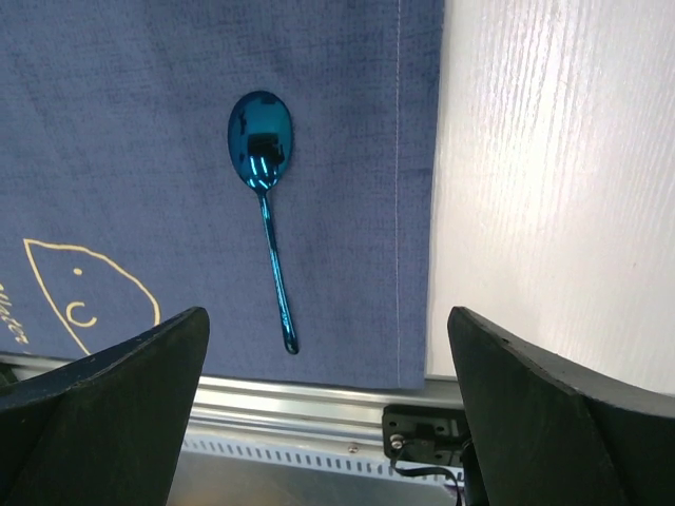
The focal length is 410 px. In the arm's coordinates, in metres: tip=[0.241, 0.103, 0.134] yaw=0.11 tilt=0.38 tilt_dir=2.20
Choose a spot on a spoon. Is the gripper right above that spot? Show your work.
Spoon: at (258, 129)
Going straight down, the gripper lands at: (368, 189)
Offset right in the picture ≈ -0.064 m
Offset up in the picture ≈ 0.034 m
Picture right, in the arm's axes = (cos(yaw), sin(yaw)) = (cos(0.11), sin(0.11)) = (0.994, 0.110)
Picture up, in the arm's axes = (-sin(yaw), cos(yaw)) = (-0.110, 0.994)
Move = offset right * picture right + offset up * picture up = -0.064 * (0.994, 0.110) + 0.034 * (-0.110, 0.994) = (-0.067, 0.027) m
New position = tip + move = (0.241, 0.103) + (-0.067, 0.027) = (0.174, 0.130) m
Length of the move = sqrt((-0.067)^2 + 0.027^2) = 0.072 m
Lined up (within 0.02 m)? 0.072 >= 0.02, so no
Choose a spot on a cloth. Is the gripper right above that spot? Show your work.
Cloth: at (132, 221)
Going straight down, the gripper lands at: (368, 189)
Offset right in the picture ≈ -0.171 m
Offset up in the picture ≈ -0.040 m
Picture right, in the arm's axes = (cos(yaw), sin(yaw)) = (cos(0.11), sin(0.11)) = (0.994, 0.110)
Picture up, in the arm's axes = (-sin(yaw), cos(yaw)) = (-0.110, 0.994)
Move = offset right * picture right + offset up * picture up = -0.171 * (0.994, 0.110) + (-0.040) * (-0.110, 0.994) = (-0.166, -0.059) m
New position = tip + move = (0.241, 0.103) + (-0.166, -0.059) = (0.075, 0.044) m
Length of the move = sqrt((-0.166)^2 + (-0.059)^2) = 0.176 m
Lined up (within 0.02 m)? 0.176 >= 0.02, so no
